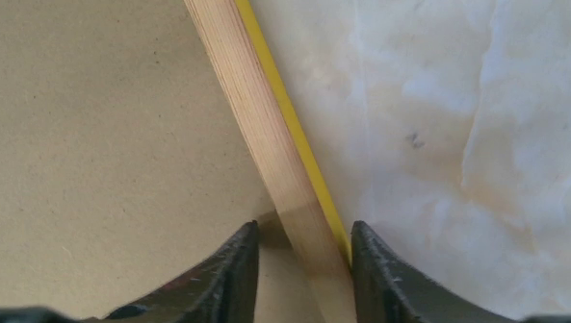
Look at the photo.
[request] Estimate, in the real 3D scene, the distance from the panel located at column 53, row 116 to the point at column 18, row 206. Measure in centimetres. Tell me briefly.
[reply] Straight line: 4.0 cm.
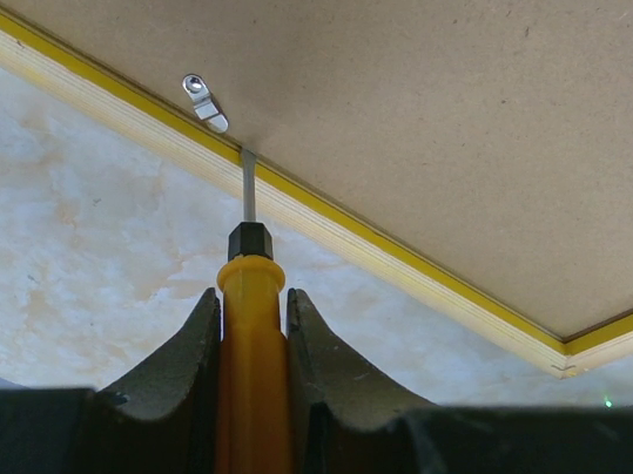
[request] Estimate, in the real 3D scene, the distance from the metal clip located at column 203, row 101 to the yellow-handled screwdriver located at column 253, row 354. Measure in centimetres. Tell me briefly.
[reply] Straight line: 10.1 cm.
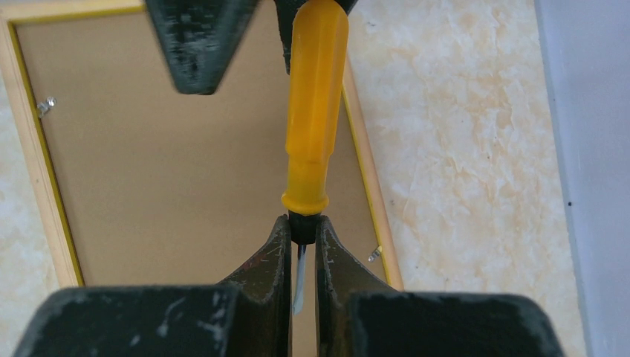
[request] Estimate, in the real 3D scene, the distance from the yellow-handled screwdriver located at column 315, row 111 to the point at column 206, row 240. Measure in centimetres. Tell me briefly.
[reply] Straight line: 27.3 cm.
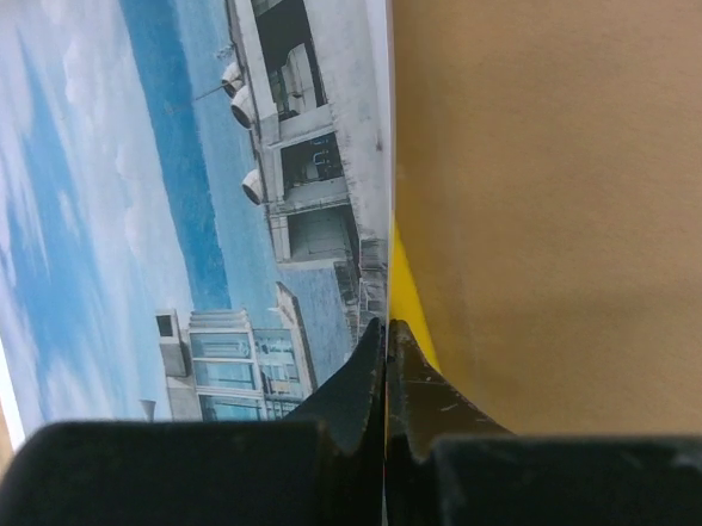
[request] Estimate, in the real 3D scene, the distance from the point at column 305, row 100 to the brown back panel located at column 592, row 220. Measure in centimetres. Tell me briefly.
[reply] Straight line: 9.8 cm.
